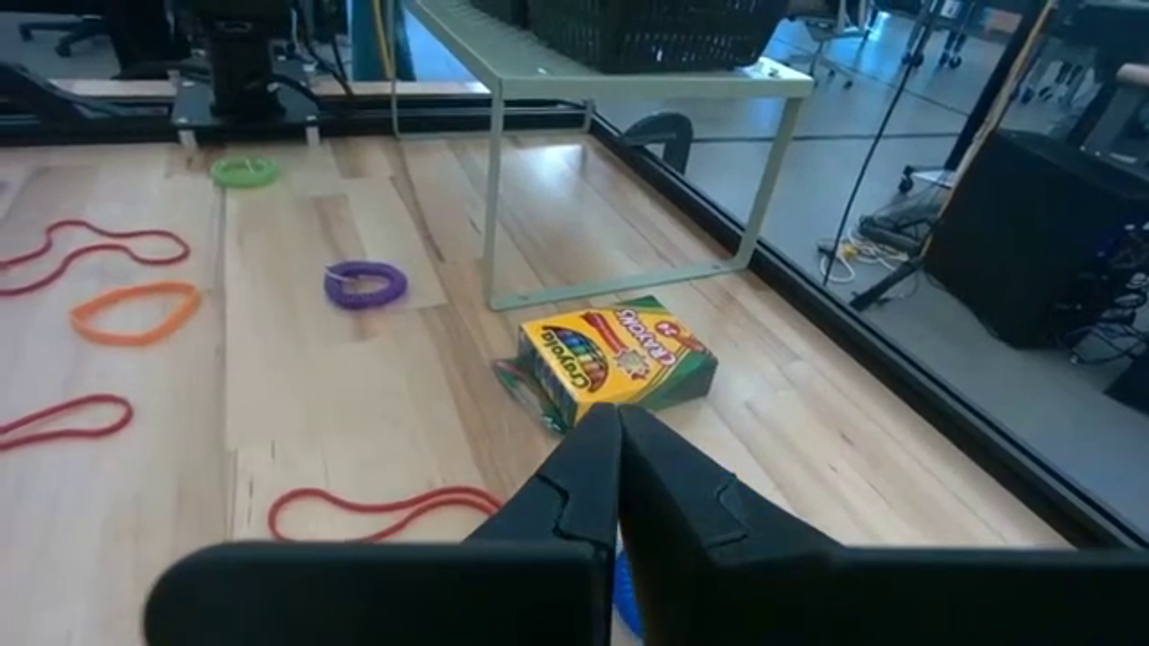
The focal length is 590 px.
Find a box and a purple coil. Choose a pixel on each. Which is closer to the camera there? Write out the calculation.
Box: at (620, 356), depth ≈ 33.4 cm
Purple coil: at (352, 270), depth ≈ 40.5 cm
Depths: 33.4 < 40.5
Answer: box
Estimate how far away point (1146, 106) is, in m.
2.013
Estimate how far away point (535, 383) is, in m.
0.339
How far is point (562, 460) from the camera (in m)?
0.079
